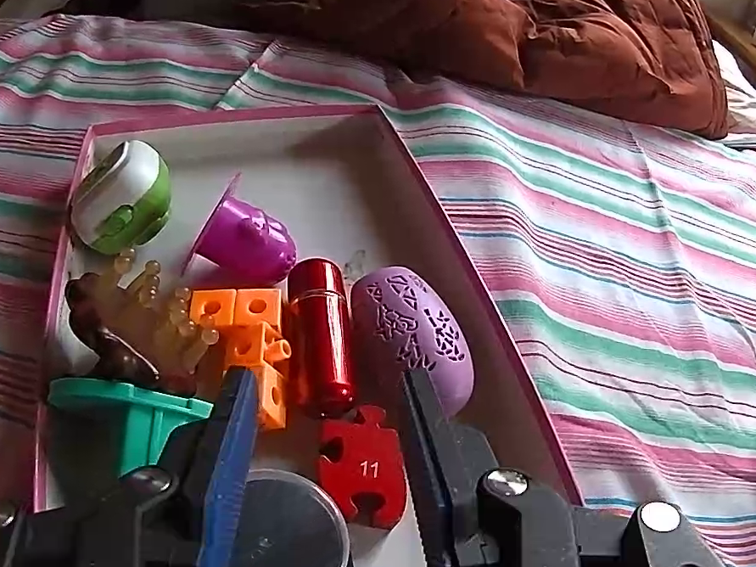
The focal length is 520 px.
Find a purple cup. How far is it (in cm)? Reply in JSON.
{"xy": [241, 238], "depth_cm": 22.9}
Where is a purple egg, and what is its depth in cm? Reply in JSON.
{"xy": [406, 327], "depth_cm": 20.8}
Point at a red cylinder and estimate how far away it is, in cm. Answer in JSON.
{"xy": [316, 293], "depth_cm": 22.2}
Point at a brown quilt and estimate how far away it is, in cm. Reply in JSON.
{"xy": [599, 25], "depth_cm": 43.7}
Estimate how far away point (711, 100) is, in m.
0.447
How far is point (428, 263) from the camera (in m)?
0.266
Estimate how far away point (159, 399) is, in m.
0.164
